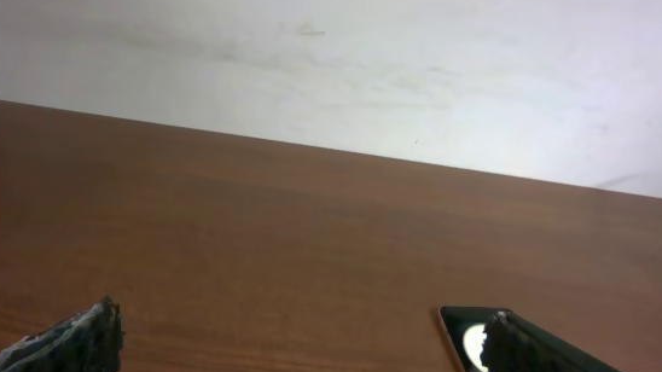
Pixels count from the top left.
The 3D distance between the point at [234, 104] and the point at [120, 112] comes to 0.19 m.
Looking at the point at [285, 62] and the point at [115, 175], what sits nearer the lens is the point at [115, 175].
In this image, the depth of the point at [120, 112] is roughly 0.62 m.
The depth of the point at [482, 201] is 0.55 m.
Measured point to point, the point at [436, 131] and the point at [482, 201] are 0.13 m apart.
Comparing the point at [436, 131] with the point at [278, 209], the nearer to the camera is the point at [278, 209].
The depth at the point at [234, 104] is 0.61 m.
